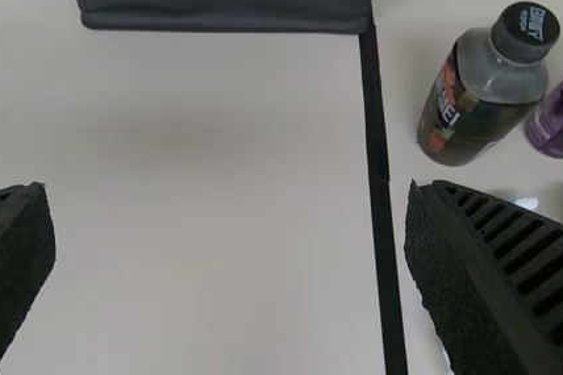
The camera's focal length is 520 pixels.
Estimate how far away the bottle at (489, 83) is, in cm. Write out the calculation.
Actual size ≈ 7.1 cm
Endpoints: (447, 61), (533, 106)
Apparent size = √((533 - 447)² + (106 - 61)²) = 97 px
Depth = focal length × actual size / apparent size = 520 × 7.1 / 97 = 38.1 cm
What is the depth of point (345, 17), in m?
0.535
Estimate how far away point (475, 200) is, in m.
0.099
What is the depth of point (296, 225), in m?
0.458
